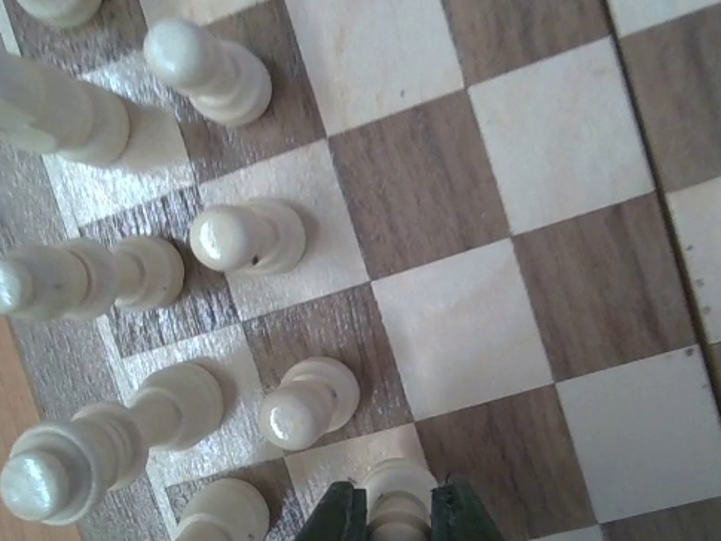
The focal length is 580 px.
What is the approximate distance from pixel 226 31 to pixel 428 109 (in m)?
0.04

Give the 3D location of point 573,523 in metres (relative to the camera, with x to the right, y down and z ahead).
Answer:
(0.044, 0.052, 0.114)

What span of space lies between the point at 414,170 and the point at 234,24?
48 millimetres

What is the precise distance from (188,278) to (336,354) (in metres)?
0.04

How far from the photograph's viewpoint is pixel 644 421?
111mm

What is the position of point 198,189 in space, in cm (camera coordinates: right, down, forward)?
(-3.4, -1.7, 12.7)

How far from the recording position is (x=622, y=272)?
111 mm

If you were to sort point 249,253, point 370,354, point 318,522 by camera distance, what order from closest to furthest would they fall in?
point 318,522, point 249,253, point 370,354

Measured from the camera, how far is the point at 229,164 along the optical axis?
0.12 metres

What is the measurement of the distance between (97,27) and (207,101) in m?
0.04

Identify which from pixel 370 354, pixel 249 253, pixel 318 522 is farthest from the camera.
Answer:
pixel 370 354

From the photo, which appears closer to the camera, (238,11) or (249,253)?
(249,253)

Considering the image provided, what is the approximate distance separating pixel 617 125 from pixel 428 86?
0.122ft

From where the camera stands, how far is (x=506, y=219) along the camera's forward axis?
115 millimetres

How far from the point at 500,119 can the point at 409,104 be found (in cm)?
1.8

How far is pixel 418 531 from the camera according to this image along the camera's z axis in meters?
0.08

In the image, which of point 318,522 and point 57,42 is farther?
point 57,42

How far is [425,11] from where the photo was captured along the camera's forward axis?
116 mm

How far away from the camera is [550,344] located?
11.4 cm

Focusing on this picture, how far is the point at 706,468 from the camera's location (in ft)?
0.36

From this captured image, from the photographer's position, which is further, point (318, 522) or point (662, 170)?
point (662, 170)

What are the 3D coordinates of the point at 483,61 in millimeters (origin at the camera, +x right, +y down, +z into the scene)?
(24, -41, 115)

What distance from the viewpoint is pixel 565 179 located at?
0.11 metres
